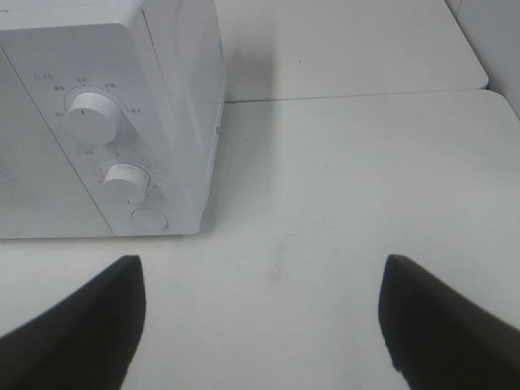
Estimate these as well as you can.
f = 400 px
- Check whether the microwave at (112, 84) lies right of the TCP.
Options: Yes | No
- No
- Looking down the gripper's axis, how far ahead of the tips is the microwave at (112, 84)?
Options: 31.0 centimeters | 20.0 centimeters
- 20.0 centimeters
- Gripper vs the microwave at (112, 84) in the camera picture: move up or move down to point straight at it?
Options: up | down
- up
